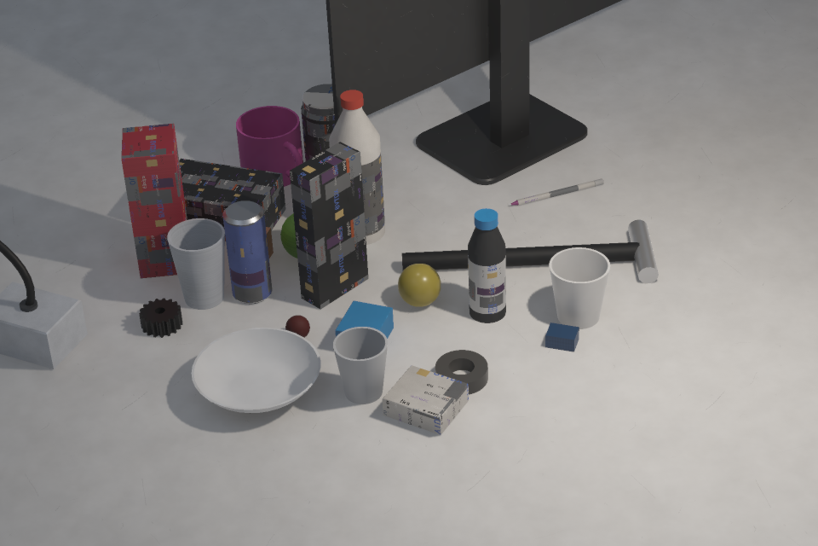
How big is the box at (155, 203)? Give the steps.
Physical span ≈ 20.5 cm
Edges: (145, 126), (166, 275)
Span in the image = √((166 − 145)² + (275 − 126)²) = 150 px
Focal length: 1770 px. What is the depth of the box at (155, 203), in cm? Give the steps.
Distance = focal length × physical span ÷ span in the image = 1770 × 20.5 ÷ 150 = 241.9 cm
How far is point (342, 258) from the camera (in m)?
2.31
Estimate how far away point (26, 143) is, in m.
2.68
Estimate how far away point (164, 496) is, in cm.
204.4
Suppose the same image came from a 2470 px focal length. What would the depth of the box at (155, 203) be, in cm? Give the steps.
Distance = focal length × physical span ÷ span in the image = 2470 × 20.5 ÷ 150 = 337.6 cm
